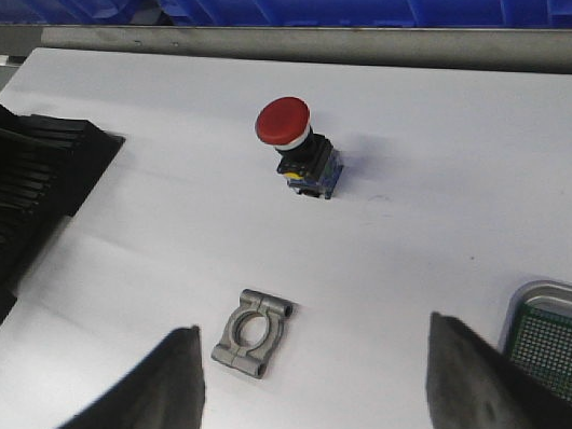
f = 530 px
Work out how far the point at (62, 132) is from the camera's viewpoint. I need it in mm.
522mm
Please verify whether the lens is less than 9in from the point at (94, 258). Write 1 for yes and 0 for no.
0
